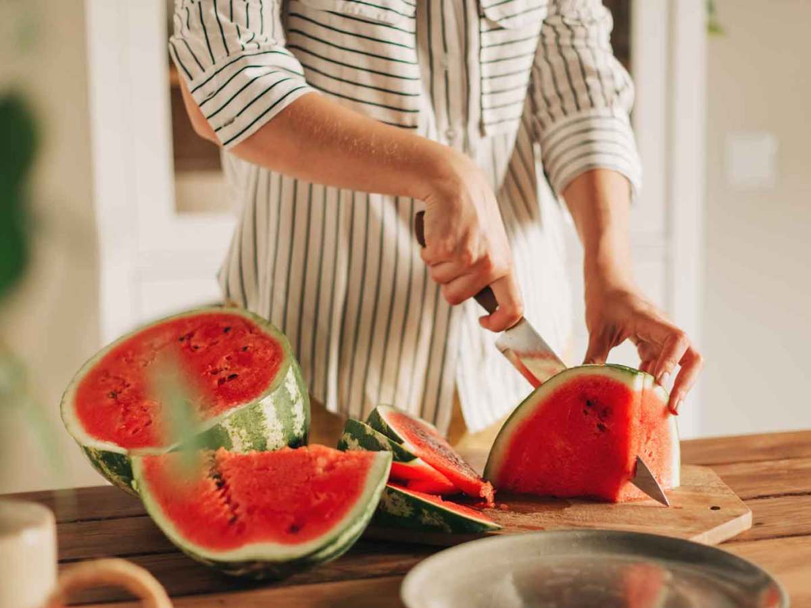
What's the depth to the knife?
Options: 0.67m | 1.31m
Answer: 1.31m
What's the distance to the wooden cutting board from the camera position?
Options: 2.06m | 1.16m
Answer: 1.16m
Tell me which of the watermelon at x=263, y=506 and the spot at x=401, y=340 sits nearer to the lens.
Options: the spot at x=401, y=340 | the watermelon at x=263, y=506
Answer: the watermelon at x=263, y=506
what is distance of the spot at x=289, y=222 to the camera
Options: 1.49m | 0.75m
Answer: 1.49m
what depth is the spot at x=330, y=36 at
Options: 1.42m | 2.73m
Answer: 1.42m
